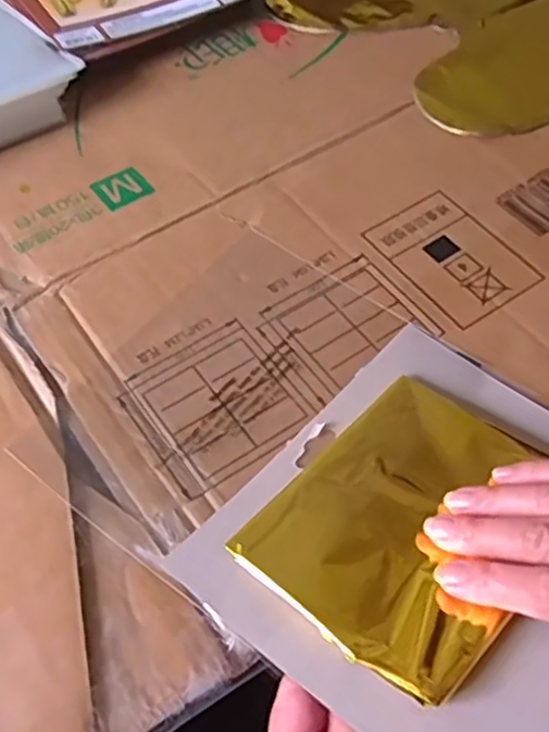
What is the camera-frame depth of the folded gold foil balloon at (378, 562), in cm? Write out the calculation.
Edges: (506, 433), (325, 640)
Real span across the line of sight ~ 12.6 cm
Apparent span = sqrt((506 - 325)**2 + (640 - 433)**2) = 275 px
Focal length ~ 740 px
Depth = focal length * real span / apparent span = 740 * 12.6 / 275 = 33.9 cm
